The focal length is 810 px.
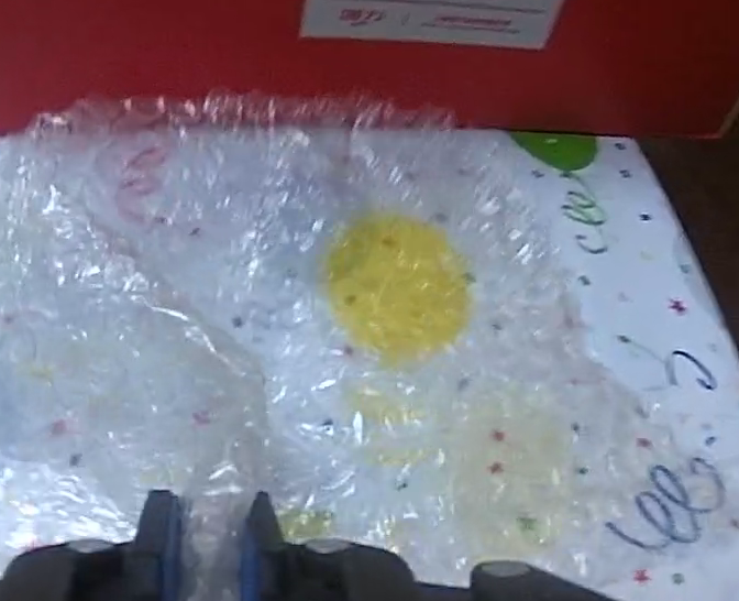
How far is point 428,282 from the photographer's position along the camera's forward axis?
0.240 meters

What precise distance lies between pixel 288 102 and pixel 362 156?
30 mm

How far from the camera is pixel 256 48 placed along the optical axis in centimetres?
24.2

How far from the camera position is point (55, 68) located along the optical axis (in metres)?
0.229

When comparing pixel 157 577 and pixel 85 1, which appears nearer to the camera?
pixel 157 577

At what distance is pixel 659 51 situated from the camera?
0.898ft

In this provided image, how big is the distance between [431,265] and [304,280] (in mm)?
40

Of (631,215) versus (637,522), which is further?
(631,215)

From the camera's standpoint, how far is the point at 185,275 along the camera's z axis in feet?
0.723

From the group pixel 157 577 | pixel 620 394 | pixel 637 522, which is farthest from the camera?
pixel 620 394

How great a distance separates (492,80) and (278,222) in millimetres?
93

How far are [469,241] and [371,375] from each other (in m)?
0.063

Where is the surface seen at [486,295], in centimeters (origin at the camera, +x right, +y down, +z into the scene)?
(3.5, -0.2, 24.2)

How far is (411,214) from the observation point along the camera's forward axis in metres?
0.255

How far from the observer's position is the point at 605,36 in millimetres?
264

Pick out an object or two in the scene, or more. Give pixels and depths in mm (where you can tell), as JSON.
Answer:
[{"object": "clear bubble wrap sheet", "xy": [229, 315]}, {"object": "open red box", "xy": [372, 7], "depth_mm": 238}]

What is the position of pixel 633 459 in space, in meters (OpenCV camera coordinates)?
(0.075, 0.043, 0.218)

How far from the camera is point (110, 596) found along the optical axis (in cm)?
8.9
